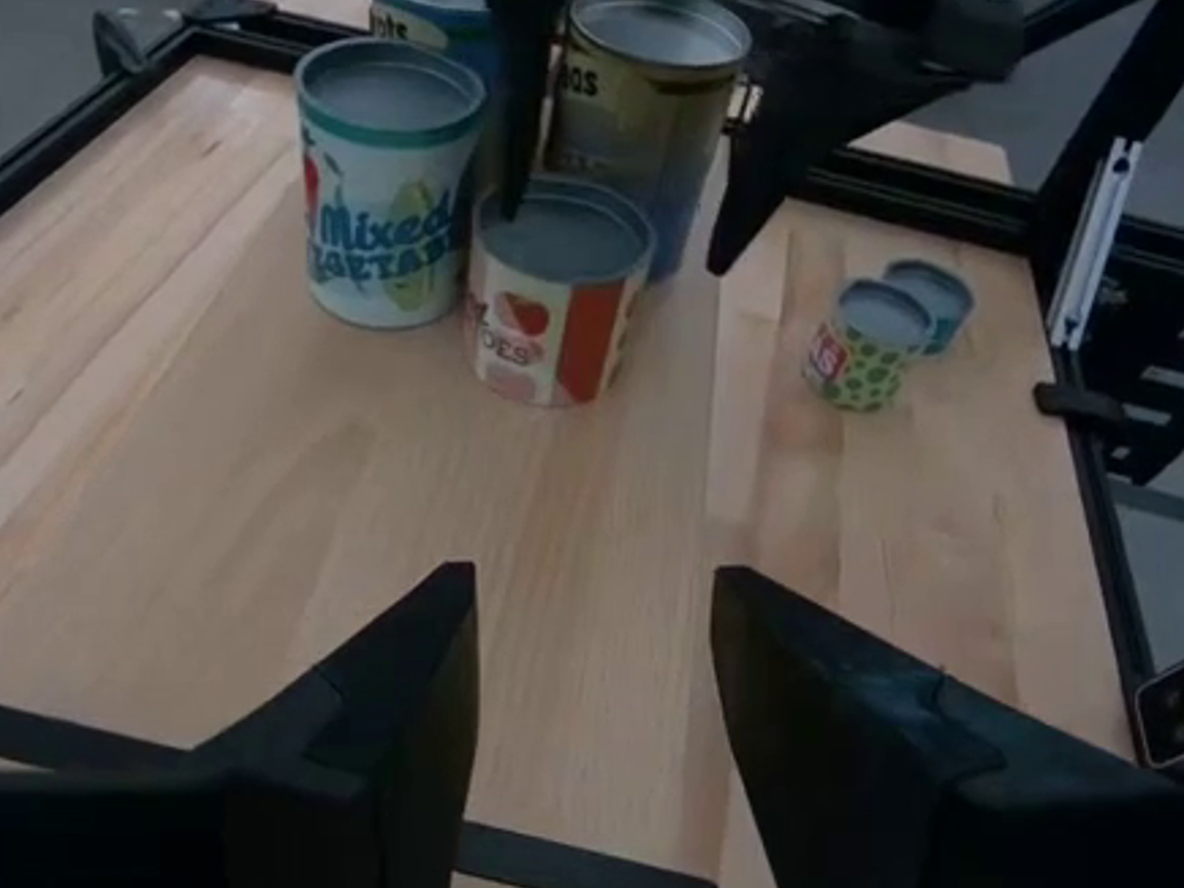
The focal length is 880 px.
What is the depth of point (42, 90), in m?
2.324
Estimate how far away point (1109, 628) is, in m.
0.475
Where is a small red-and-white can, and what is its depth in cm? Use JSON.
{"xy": [558, 289], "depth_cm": 29.1}
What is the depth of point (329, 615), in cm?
25.9
